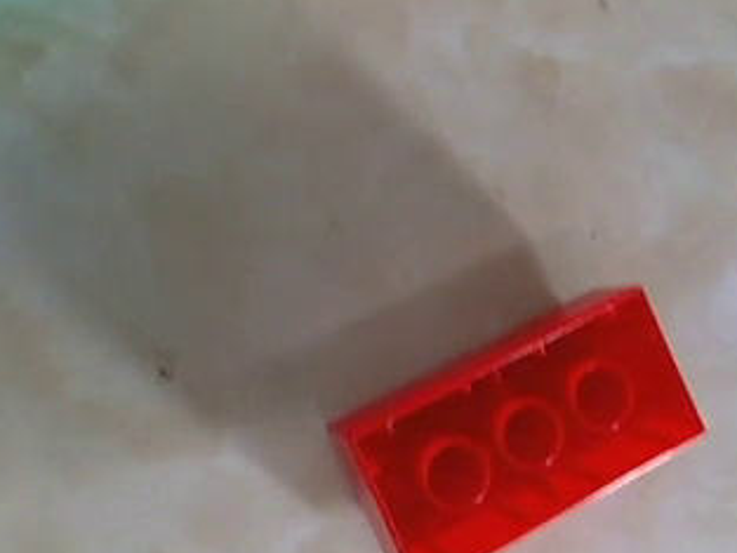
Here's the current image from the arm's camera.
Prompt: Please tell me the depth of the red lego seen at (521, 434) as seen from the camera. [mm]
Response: Estimated at 175 mm.

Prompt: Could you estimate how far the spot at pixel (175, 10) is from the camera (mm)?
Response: 182 mm from the camera.

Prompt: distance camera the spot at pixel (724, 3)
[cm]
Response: Its depth is about 21.4 cm.

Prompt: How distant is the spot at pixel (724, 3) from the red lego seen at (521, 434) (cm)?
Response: Best guess: 11.3 cm.

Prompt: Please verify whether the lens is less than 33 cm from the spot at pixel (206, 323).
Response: yes

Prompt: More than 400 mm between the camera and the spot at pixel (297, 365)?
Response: no

